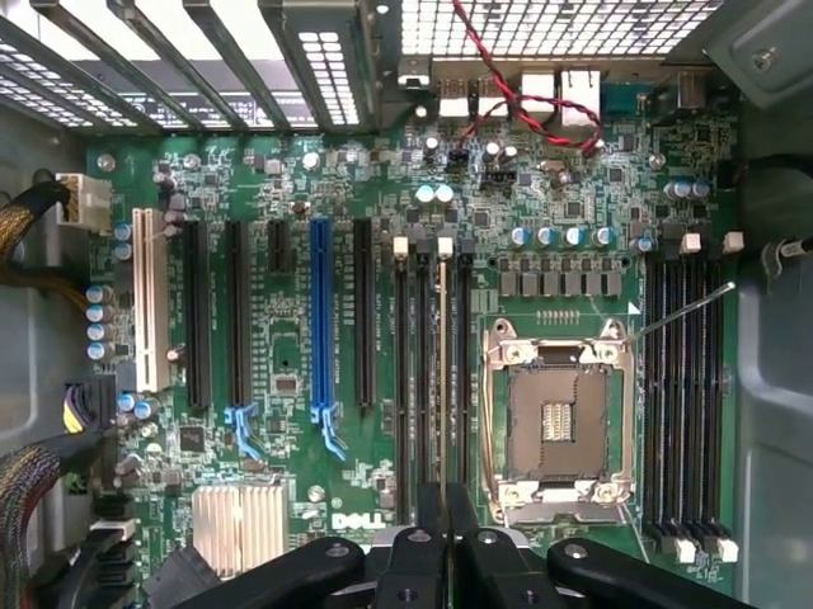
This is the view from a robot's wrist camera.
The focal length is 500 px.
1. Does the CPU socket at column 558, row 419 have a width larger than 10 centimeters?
no
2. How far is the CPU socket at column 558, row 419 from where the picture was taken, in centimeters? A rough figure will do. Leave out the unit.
25
